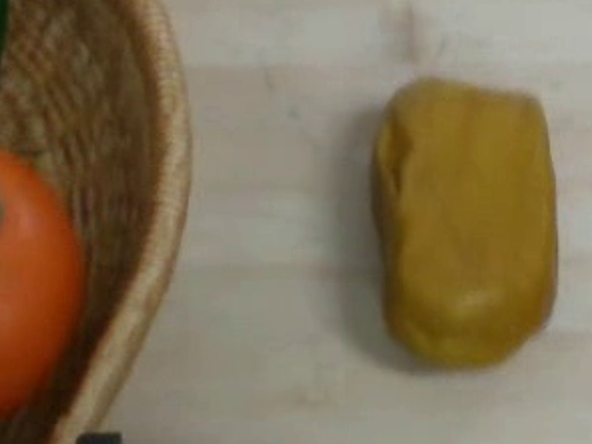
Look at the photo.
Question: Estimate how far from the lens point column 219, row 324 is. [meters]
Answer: 0.393 meters.

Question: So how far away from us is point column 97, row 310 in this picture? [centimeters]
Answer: 36.1 centimeters.

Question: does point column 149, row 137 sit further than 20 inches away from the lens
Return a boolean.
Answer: False

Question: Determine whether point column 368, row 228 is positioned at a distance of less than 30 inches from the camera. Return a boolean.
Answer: True

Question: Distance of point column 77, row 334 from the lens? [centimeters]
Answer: 35.4 centimeters.

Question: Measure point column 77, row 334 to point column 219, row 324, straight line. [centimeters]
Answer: 5.6 centimeters.

